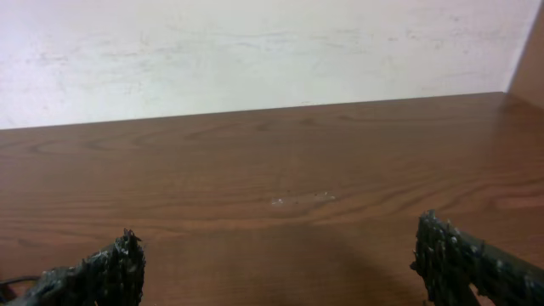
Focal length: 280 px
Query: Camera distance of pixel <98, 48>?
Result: 531 mm.
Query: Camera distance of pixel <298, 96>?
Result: 601 mm.
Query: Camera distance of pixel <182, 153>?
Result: 477 mm.
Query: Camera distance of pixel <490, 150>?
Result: 430 mm.
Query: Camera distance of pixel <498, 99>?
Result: 589 mm.
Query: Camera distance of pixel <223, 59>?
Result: 553 mm.
